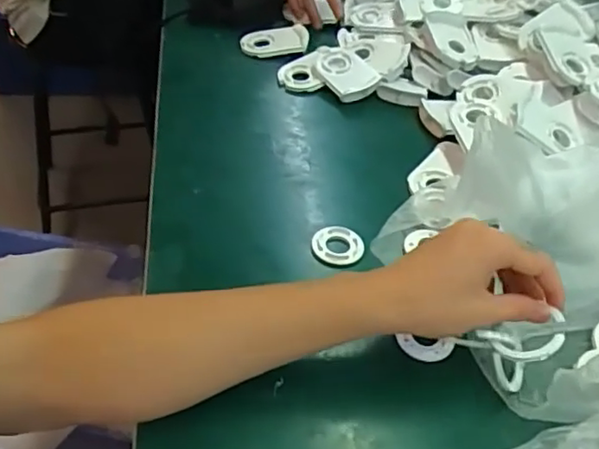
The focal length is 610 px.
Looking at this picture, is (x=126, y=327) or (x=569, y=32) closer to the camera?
(x=126, y=327)

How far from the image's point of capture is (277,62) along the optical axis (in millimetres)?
763

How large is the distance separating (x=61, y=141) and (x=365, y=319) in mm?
1699

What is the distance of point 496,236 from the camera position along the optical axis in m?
0.402

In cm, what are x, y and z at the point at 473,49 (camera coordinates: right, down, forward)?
(21.0, -21.2, 73.7)

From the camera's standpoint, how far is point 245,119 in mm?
663

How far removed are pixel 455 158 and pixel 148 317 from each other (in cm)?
37.1

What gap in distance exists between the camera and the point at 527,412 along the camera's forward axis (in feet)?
1.410

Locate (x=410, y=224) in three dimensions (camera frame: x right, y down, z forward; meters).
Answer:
(0.099, 0.000, 0.543)

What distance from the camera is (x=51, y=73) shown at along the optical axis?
6.521ft

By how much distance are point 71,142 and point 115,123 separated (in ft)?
0.523

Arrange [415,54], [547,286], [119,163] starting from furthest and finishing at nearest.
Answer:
[119,163] > [415,54] > [547,286]

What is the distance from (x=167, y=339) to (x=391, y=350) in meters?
0.174

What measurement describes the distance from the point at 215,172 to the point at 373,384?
0.845ft

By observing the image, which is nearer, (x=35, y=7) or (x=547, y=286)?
(x=547, y=286)

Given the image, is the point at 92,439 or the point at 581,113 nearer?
the point at 581,113

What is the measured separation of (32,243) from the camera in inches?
49.93

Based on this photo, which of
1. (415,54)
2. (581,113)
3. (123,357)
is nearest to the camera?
(123,357)

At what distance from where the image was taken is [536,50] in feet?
2.308

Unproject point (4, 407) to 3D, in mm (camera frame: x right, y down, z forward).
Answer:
(-172, 107, 355)

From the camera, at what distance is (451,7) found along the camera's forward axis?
0.787 meters

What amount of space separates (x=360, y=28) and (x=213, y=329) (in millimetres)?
545

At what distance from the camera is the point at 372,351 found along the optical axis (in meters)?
0.463
